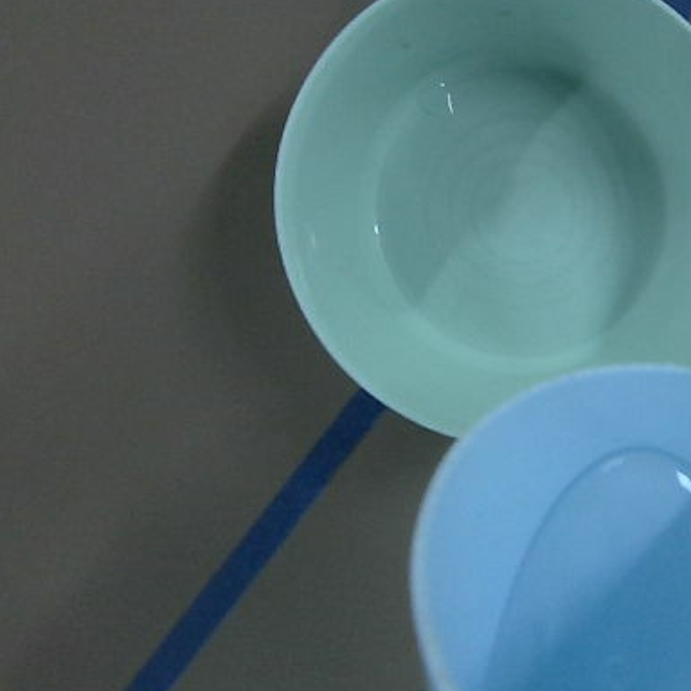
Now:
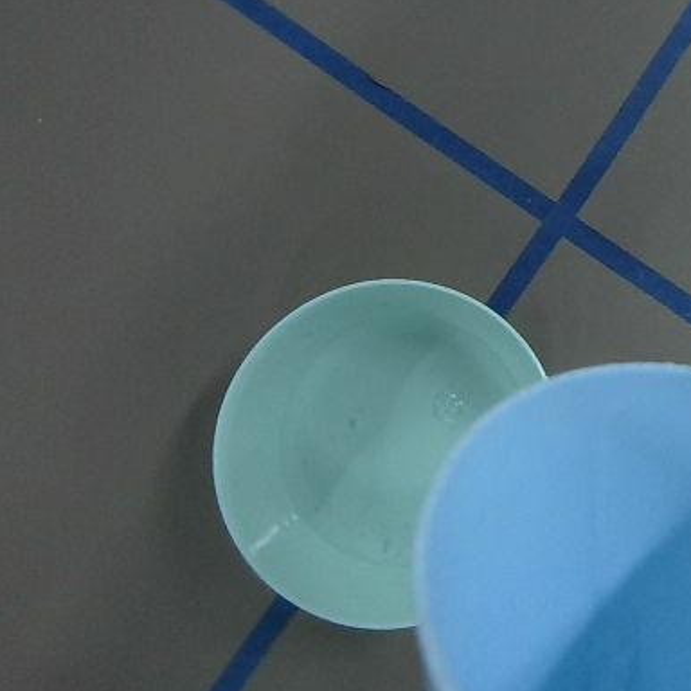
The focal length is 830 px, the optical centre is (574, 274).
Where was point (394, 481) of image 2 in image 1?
[506, 264]
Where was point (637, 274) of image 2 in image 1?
out of view
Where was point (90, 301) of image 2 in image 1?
out of view
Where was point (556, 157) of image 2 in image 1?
out of view
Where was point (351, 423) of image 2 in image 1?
[451, 185]
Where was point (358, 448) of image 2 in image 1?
[460, 219]
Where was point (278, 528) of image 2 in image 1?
[357, 309]
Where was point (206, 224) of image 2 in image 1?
out of view
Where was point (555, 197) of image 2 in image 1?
out of view
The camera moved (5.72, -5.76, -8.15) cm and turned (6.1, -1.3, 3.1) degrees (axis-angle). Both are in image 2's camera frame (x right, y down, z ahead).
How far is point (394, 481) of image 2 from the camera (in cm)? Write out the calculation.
In image 1: (506, 264)
Lens distortion: small
Without the rotation = (506, 264) rotated by (-6.1, 1.3, -3.1) degrees = (527, 356)
Parallax in x = 527 − 394 = 133 px
Pixels from centre = 527 − 574 = -47 px
Depth = (focal length × move right − pixels from centre × move ahead) ÷ parallax = (830 × 5.72 − (-47) × (-8.15)) ÷ 133 = (4747.6 − 383.05) ÷ 133 = 4364.55 ÷ 133 = 32.8 cm
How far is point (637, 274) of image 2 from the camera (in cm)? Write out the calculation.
In image 1: out of view, so can't triangulate
Depth by eye ≈ 34.7 cm
